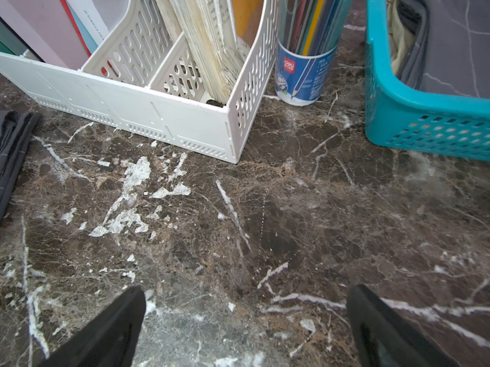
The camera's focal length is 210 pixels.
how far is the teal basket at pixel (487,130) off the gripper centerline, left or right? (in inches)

8.4 inches to the right

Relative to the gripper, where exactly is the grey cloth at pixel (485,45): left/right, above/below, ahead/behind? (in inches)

10.0 inches to the right, 4.1 inches up, 7.8 inches forward

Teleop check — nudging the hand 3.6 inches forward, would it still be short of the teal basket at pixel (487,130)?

yep

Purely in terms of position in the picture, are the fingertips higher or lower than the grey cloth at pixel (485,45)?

lower

